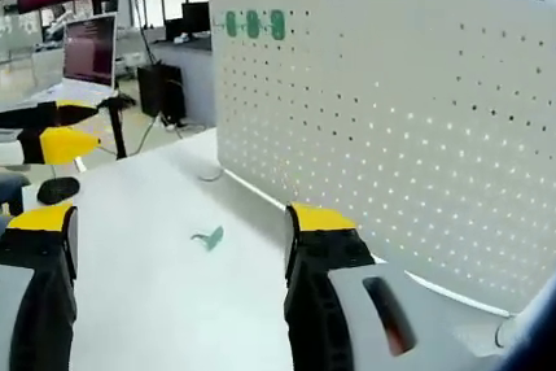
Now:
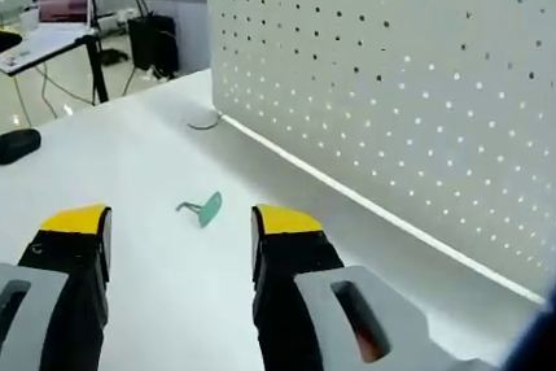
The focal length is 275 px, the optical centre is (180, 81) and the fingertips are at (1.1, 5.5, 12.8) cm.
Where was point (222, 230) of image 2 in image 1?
[223, 253]
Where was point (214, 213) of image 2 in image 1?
[218, 242]
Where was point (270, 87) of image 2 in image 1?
[261, 152]
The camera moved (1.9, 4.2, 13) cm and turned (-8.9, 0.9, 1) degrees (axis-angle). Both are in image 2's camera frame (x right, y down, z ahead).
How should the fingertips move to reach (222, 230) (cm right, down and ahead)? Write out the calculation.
Match in image 1: (223, 253)
Lens distortion: too large to triangulate
Depth by eye ≈ 25.5 cm
Right of the camera ≈ 4.3 cm
Down from the camera ≈ 15.6 cm
From the fingertips = (right, down, depth) - fingertips = (4.3, 15.6, 25.5) - (1.1, 5.5, 12.8) = (3.2, 10.1, 12.7) cm
Between the fingers? no
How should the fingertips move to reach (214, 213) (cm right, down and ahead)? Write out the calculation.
Match in image 1: (218, 242)
Lens distortion: too large to triangulate
Depth by eye ≈ 27.4 cm
Right of the camera ≈ 3.7 cm
Down from the camera ≈ 14.5 cm
From the fingertips = (right, down, depth) - fingertips = (3.7, 14.5, 27.4) - (1.1, 5.5, 12.8) = (2.6, 9.0, 14.6) cm
Between the fingers? no
